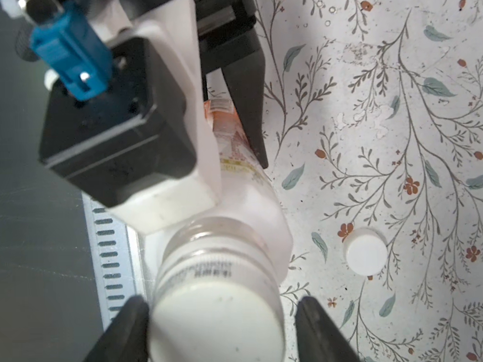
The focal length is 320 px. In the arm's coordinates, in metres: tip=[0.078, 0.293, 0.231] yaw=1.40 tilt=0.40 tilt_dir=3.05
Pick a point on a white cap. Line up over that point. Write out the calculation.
White cap: at (217, 344)
Where the gripper would land: (224, 317)
Offset right in the picture ≈ -0.002 m
Offset up in the picture ≈ -0.001 m
Picture right, in the arm's axes = (cos(yaw), sin(yaw)) = (cos(1.40), sin(1.40)) = (0.170, 0.985)
Picture up, in the arm's axes = (-sin(yaw), cos(yaw)) = (-0.985, 0.170)
Move = offset right × picture right + offset up × picture up = -0.002 × (0.170, 0.985) + (-0.001) × (-0.985, 0.170) = (0.001, -0.002) m
New position = tip + move = (0.078, 0.293) + (0.001, -0.002) = (0.079, 0.291) m
Distance to move = √(0.001² + (-0.002)²) = 0.002 m
Lined up to begin with (within 0.02 m)? 0.002 < 0.02, so yes
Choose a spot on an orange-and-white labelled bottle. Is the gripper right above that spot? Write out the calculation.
Orange-and-white labelled bottle: at (257, 208)
Where the gripper would land: (224, 317)
Offset right in the picture ≈ 0.010 m
Offset up in the picture ≈ 0.024 m
Picture right, in the arm's axes = (cos(yaw), sin(yaw)) = (cos(1.40), sin(1.40)) = (0.170, 0.985)
Picture up, in the arm's axes = (-sin(yaw), cos(yaw)) = (-0.985, 0.170)
Move = offset right × picture right + offset up × picture up = 0.010 × (0.170, 0.985) + 0.024 × (-0.985, 0.170) = (-0.022, 0.014) m
New position = tip + move = (0.078, 0.293) + (-0.022, 0.014) = (0.056, 0.307) m
Distance to move = √((-0.022)² + 0.014²) = 0.026 m
Lined up (within 0.02 m)? 0.026 ≥ 0.02, so no
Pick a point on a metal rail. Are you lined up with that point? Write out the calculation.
Metal rail: at (110, 250)
Where the gripper would land: (224, 317)
Offset right in the picture ≈ -0.125 m
Offset up in the picture ≈ -0.075 m (measured in the arm's xy plane; from this camera angle, the point appears above the landing spot)
Picture right, in the arm's axes = (cos(yaw), sin(yaw)) = (cos(1.40), sin(1.40)) = (0.170, 0.985)
Picture up, in the arm's axes = (-sin(yaw), cos(yaw)) = (-0.985, 0.170)
Move = offset right × picture right + offset up × picture up = -0.125 × (0.170, 0.985) + (-0.075) × (-0.985, 0.170) = (0.053, -0.136) m
New position = tip + move = (0.078, 0.293) + (0.053, -0.136) = (0.131, 0.157) m
Distance to move = √(0.053² + (-0.136)²) = 0.146 m
Lined up (within 0.02 m)? 0.146 ≥ 0.02, so no
